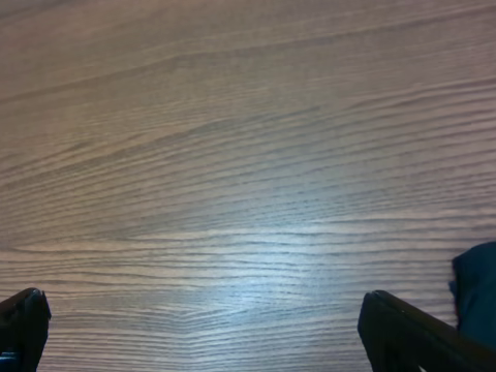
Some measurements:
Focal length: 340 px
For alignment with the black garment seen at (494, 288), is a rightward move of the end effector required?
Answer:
Yes
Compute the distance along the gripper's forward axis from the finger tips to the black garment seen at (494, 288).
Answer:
11.9 cm
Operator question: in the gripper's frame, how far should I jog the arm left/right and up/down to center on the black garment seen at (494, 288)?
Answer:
21.1 cm to the right and 9.9 cm down
